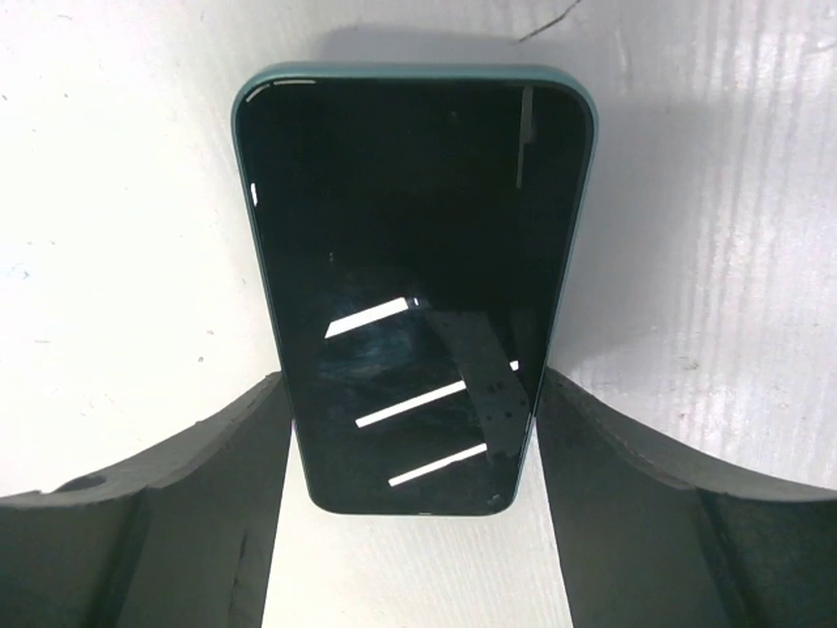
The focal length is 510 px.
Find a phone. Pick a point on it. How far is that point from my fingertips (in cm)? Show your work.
Where the fingertips would meet: pixel (415, 381), depth ≈ 14.9 cm
Phone: pixel (413, 192), depth ≈ 11.0 cm
Forward = object depth - fingertip depth = 11.0 - 14.9 = -3.9 cm
Right of the fingertips ≈ 0.0 cm
Down from the fingertips ≈ -4.5 cm
Distance = √(forward² + right² + down²) = √((-3.9)² + 0.0² + (-4.5)²) = 6.0 cm
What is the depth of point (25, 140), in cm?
16.0
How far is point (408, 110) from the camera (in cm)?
10.1
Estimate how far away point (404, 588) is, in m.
0.24
